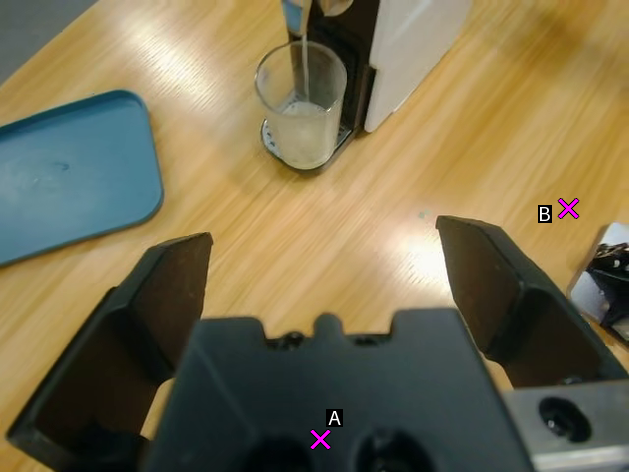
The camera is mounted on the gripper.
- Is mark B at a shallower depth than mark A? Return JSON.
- {"value": false}
